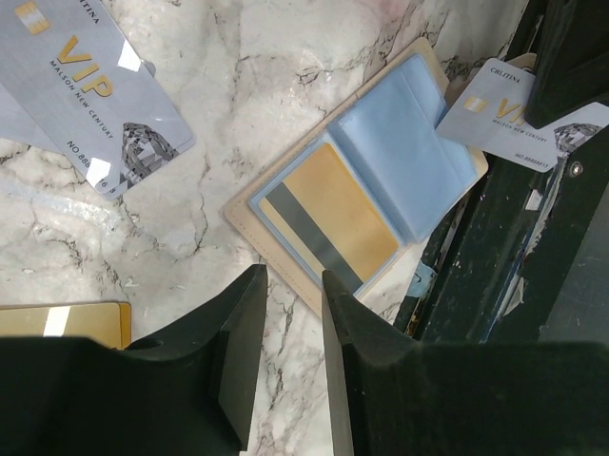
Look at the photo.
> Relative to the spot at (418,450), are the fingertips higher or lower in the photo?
The fingertips are higher in the photo.
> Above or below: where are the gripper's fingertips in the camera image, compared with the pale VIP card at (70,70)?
The gripper's fingertips appear below the pale VIP card at (70,70) in the camera image.
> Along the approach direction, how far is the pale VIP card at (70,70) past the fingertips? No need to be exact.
About 3 inches, forward only.
